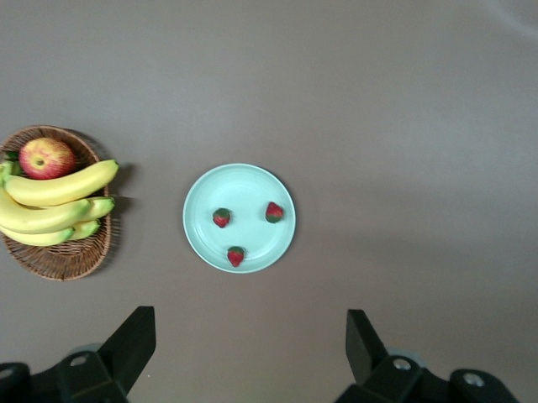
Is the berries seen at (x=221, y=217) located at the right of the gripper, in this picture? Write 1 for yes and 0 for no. 0
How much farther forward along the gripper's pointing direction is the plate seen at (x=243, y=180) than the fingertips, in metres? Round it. 0.43
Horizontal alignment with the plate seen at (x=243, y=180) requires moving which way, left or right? left
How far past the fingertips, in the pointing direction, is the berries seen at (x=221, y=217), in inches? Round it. 16
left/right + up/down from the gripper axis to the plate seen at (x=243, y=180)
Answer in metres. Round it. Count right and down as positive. (-0.04, -0.07)
